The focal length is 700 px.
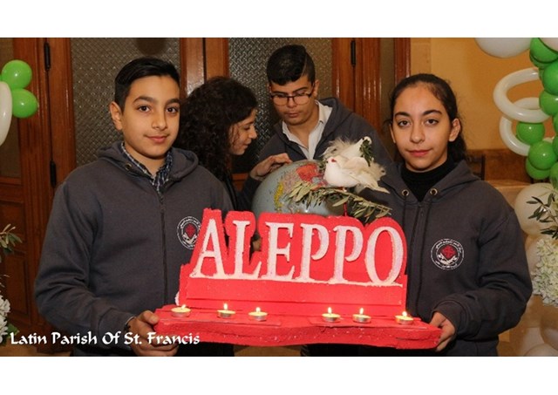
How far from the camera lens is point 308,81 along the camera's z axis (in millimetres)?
3211

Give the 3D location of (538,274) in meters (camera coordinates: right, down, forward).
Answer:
(1.03, 0.30, 2.77)

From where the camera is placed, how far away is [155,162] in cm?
225

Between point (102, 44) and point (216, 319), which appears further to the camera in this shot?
point (102, 44)

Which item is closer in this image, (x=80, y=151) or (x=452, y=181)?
(x=452, y=181)

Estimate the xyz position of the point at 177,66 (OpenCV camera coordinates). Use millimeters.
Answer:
(-666, -857, 4586)

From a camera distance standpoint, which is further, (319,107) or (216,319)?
(319,107)

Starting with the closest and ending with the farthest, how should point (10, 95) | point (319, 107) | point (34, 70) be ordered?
1. point (10, 95)
2. point (319, 107)
3. point (34, 70)

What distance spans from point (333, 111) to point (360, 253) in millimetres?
1381

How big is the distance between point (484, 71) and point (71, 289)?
484 centimetres

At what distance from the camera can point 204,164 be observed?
280 cm

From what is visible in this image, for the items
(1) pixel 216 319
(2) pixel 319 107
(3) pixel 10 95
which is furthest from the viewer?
(2) pixel 319 107

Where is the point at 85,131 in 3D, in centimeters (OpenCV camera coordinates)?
(-124, -42, 446)

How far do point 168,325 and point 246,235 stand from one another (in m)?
0.35

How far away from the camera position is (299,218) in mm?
2104

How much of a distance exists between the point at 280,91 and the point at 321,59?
5.76ft

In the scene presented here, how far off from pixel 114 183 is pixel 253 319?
0.60 meters

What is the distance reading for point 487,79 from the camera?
6027 mm

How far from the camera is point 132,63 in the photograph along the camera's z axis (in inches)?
86.4

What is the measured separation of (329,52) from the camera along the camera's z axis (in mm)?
4875

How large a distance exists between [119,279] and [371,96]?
3185mm

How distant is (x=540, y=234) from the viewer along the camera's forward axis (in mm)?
3215

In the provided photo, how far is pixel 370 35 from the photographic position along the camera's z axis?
2.57 meters
